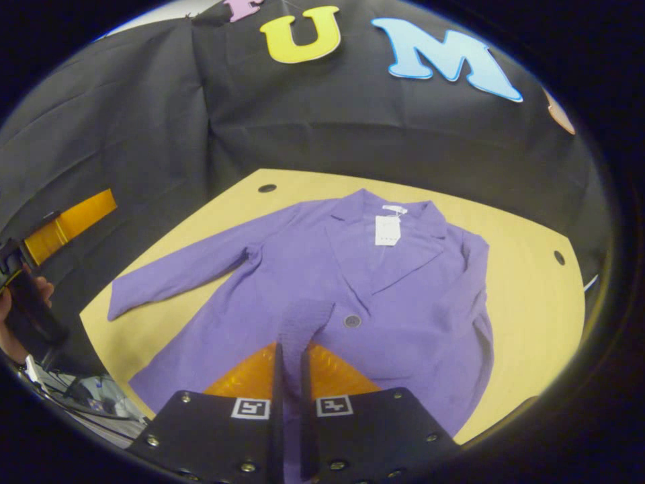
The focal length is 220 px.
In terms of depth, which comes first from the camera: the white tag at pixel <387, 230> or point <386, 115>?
white tag at pixel <387, 230>
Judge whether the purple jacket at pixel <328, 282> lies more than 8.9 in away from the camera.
Yep
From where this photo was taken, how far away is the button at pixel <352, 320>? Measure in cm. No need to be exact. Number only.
24
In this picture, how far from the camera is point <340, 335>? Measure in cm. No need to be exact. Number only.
22
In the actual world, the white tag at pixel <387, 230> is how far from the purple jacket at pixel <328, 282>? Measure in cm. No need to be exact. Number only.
17
